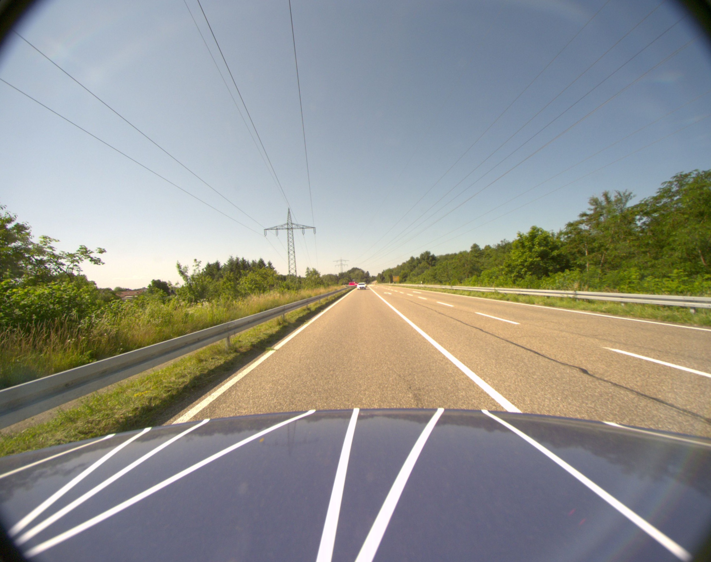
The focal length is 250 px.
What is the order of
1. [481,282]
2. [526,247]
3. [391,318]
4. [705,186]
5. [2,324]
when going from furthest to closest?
1. [481,282]
2. [526,247]
3. [705,186]
4. [391,318]
5. [2,324]

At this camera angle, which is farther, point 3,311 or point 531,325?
point 531,325

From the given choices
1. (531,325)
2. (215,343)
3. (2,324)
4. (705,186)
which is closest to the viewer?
(215,343)

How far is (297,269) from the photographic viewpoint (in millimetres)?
74040

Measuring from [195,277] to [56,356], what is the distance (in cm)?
2184

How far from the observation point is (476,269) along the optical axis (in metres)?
39.8

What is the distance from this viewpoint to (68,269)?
10325 mm

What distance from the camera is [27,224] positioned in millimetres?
11651

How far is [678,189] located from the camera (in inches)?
597

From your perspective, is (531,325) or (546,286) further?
(546,286)

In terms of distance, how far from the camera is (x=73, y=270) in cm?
1064

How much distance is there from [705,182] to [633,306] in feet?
37.4

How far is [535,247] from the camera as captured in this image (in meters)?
24.3

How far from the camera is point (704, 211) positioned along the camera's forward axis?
13890 millimetres

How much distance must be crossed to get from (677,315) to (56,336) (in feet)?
56.7

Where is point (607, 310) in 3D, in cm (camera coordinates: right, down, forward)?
(963, 103, 959)

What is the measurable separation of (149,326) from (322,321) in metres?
6.10

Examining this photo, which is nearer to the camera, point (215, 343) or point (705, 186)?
point (215, 343)

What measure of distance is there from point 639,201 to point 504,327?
1778 cm

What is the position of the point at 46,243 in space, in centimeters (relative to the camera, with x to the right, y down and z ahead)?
(-1425, -185, 1145)

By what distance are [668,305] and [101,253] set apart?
70.2 feet

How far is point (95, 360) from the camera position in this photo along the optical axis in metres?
5.95

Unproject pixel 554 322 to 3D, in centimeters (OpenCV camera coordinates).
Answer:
(678, 134, 859)
